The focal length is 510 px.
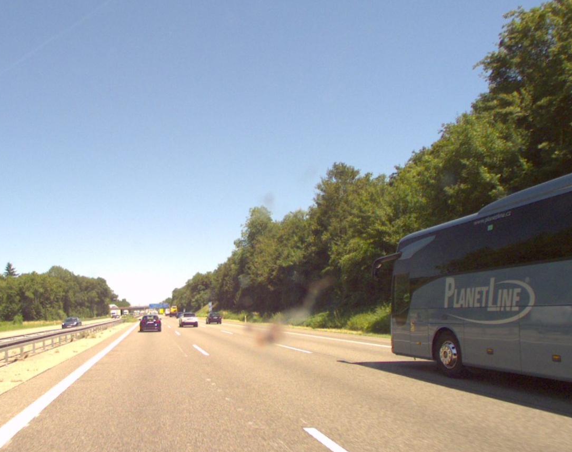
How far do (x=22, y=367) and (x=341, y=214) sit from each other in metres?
43.8

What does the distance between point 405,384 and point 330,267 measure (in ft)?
140

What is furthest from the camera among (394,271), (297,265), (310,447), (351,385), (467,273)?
(297,265)

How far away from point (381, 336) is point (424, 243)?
699 inches

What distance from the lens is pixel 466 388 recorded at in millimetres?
10672

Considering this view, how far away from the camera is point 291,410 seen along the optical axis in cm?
792

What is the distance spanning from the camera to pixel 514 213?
1076cm

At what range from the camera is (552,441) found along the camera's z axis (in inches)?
258

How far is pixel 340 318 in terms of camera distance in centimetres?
4208

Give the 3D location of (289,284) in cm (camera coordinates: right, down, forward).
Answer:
(-3, 742, 6681)

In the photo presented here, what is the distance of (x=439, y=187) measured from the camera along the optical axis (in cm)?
3124

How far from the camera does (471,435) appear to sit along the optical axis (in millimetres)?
6701

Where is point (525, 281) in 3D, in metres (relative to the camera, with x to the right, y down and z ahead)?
(3.92, 1.03, 10.26)

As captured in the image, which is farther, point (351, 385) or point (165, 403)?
point (351, 385)

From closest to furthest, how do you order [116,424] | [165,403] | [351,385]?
[116,424] < [165,403] < [351,385]

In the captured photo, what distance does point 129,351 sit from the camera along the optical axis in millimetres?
19810

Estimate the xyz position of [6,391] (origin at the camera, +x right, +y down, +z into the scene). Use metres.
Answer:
(-5.60, 3.24, 8.99)

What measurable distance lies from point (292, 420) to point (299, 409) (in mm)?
978

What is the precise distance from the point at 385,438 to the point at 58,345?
69.8 feet

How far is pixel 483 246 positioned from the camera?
11547 millimetres

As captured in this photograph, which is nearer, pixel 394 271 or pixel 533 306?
pixel 533 306

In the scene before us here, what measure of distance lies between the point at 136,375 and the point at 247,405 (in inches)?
186

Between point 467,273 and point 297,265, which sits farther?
point 297,265
